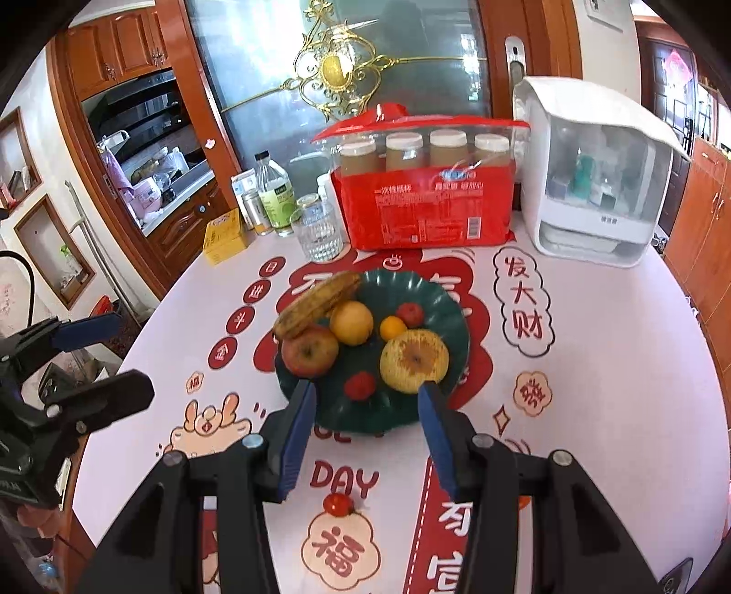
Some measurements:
Query: Using depth, how far is pixel column 424, row 185 from pixel column 301, row 82? Tell me briefly.
Result: Best guess: 375 mm.
Query: is the camera less than 200 mm away from pixel column 533, row 184
(Y/N)
Result: N
Query: Checking: how far is pixel column 301, row 82 from my camera right now? Tell me briefly.
Result: Roughly 423 mm from the viewpoint.
Query: distance camera pixel column 244, row 239
Answer in a sentence.
Result: The camera is 602 mm from pixel column 244, row 239.
Query: What's the camera's distance to pixel column 441, row 423? Answer in a sentence.
Result: The depth is 88 mm.
Query: How much distance separates the camera from pixel column 198, row 151? Tell me briefly.
Result: Close to 1431 mm.
